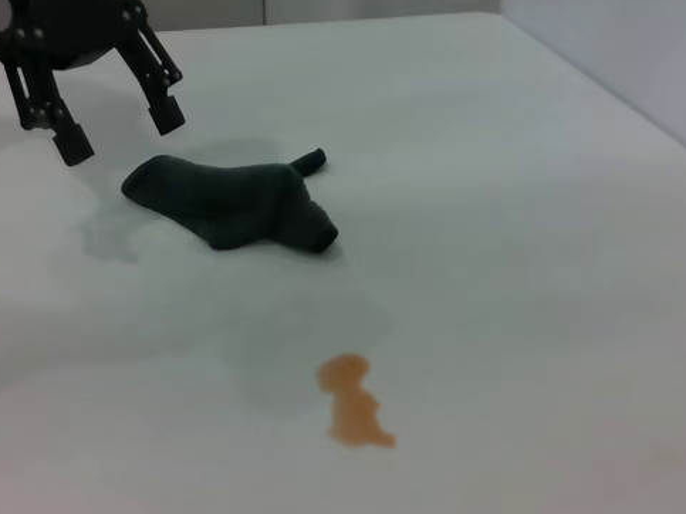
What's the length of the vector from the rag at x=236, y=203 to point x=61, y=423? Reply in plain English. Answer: As the crow flies, the rag at x=236, y=203 to point x=61, y=423 is 17.4 centimeters.
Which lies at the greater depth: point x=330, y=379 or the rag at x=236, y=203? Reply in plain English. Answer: Out of point x=330, y=379 and the rag at x=236, y=203, the one further from the camera is the rag at x=236, y=203.
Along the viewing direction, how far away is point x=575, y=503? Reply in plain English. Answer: The depth at point x=575, y=503 is 37.4 centimeters.
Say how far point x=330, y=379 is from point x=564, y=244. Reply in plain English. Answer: The Euclidean distance from point x=330, y=379 to point x=564, y=244 measures 19.8 centimeters.
